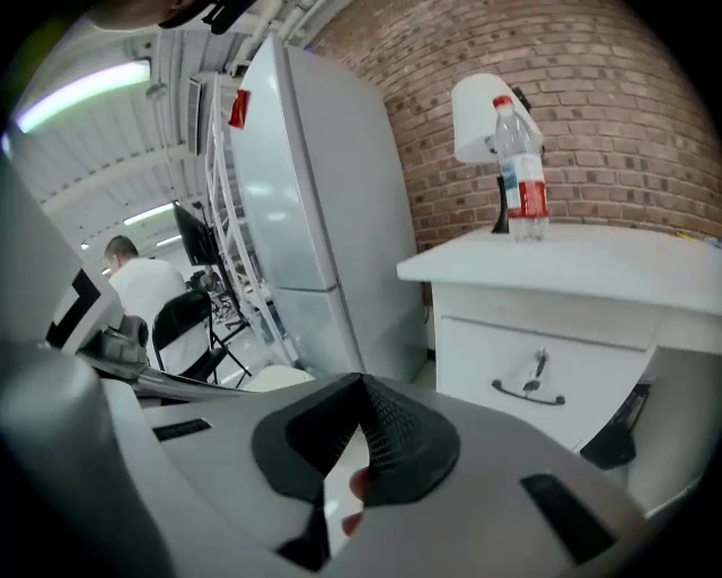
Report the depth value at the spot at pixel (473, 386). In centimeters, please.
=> Roughly 23.3 cm from the viewpoint.
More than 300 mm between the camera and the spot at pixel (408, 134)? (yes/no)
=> Yes
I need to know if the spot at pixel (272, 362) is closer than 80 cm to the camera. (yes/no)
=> No
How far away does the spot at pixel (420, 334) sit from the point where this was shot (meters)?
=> It's about 0.836 m away.
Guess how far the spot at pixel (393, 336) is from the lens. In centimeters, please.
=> It's 64.1 cm away.
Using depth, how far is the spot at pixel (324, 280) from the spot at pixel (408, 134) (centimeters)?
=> 77.4 cm or so.
